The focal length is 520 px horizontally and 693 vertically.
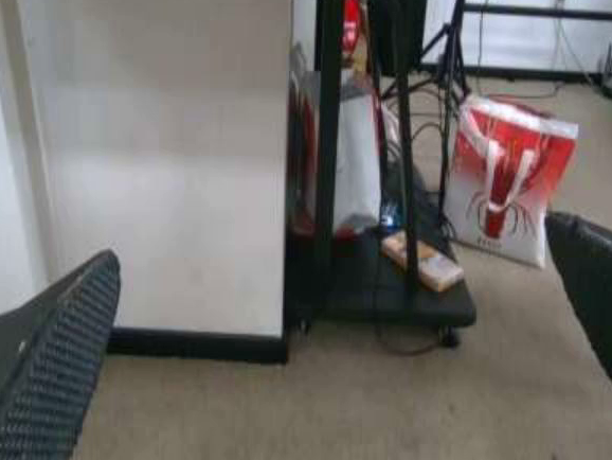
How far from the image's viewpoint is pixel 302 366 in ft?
3.473

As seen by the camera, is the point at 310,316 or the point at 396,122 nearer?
the point at 310,316

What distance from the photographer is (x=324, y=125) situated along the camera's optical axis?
1.019 m

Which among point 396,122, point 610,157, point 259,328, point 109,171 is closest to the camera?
point 109,171

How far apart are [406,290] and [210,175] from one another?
0.487 m

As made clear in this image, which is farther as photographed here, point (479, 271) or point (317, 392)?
point (479, 271)

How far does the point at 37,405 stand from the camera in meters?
0.078

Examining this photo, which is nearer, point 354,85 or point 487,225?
point 354,85

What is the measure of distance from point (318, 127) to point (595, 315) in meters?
0.941

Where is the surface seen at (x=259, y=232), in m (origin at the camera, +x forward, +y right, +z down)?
(0.961, -0.085, 0.004)

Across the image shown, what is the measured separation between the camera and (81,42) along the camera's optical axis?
83.5 cm

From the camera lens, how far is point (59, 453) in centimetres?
8.7

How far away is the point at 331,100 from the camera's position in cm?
100.0

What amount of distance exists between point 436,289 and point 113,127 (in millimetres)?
713

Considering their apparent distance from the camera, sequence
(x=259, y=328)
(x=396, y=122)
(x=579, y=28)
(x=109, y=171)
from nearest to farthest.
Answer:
(x=109, y=171) → (x=259, y=328) → (x=396, y=122) → (x=579, y=28)

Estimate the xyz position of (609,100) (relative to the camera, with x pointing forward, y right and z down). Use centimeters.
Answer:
(269.4, 157.4, -50.6)

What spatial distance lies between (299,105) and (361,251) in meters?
0.303

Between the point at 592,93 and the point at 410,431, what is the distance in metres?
2.423

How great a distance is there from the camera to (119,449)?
0.876 metres

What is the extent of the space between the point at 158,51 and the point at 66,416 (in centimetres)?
81.9

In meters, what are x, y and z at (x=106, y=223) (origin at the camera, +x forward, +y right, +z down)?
(0.949, -0.372, -0.009)

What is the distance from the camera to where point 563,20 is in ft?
9.199

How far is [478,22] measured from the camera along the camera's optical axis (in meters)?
2.829
